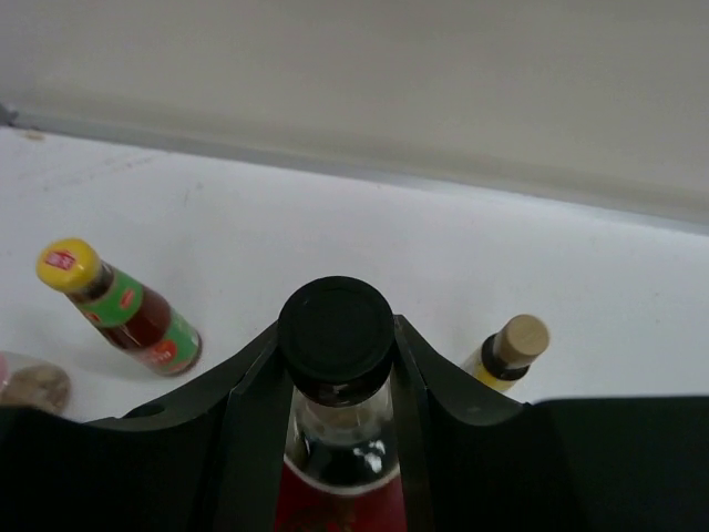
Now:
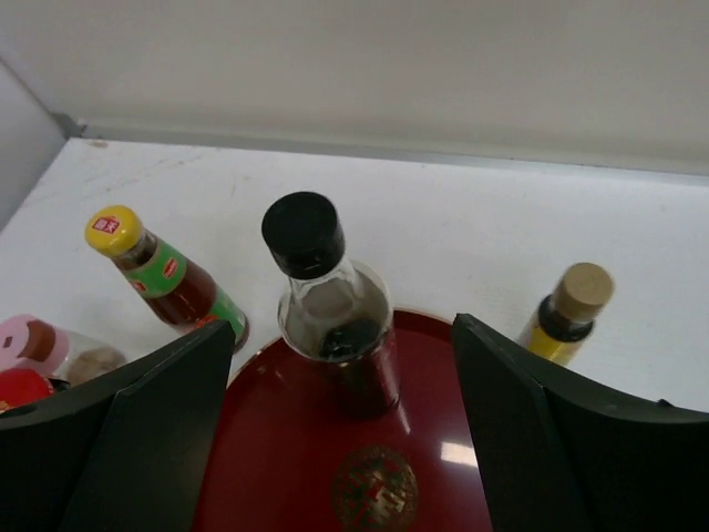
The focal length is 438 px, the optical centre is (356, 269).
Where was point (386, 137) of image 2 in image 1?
[342, 155]
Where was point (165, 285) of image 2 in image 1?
[121, 315]
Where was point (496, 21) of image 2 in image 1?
[456, 63]
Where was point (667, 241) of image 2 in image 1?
[594, 273]
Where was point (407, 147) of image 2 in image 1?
[363, 166]
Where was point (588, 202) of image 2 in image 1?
[528, 233]
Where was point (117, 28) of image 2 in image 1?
[61, 20]
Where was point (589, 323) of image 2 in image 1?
[525, 367]
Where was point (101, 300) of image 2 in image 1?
[39, 312]
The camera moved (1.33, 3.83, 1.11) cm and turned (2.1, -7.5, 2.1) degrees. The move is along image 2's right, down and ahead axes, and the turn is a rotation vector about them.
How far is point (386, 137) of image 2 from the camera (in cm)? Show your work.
Same point in image 1: (342, 155)
Lens distortion: small
Corrected for the turn = (342, 155) rotated by (-2.1, 7.5, -2.1) degrees = (395, 171)
Shift in y = 171 - 137 = 34 px
Pixels from centre = 171 - 269 = -98 px
Depth = (focal length * move down - pixels from centre * move ahead) / shift = (438 * 3.83 - (-98) * 1.11) / 34 = (1677.54 - (-108.78)) / 34 = 1786.32 / 34 = 52.5 cm
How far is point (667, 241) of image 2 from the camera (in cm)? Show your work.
Same point in image 1: (594, 273)
Lens distortion: small
Corrected for the turn = (594, 273) rotated by (-2.1, 7.5, -2.1) degrees = (675, 280)
Shift in y = 280 - 241 = 39 px
Pixels from centre = 280 - 269 = 11 px
Depth = (focal length * move down - pixels from centre * move ahead) / shift = (438 * 3.83 - 11 * 1.11) / 39 = (1677.54 - 12.21) / 39 = 1665.33 / 39 = 42.7 cm
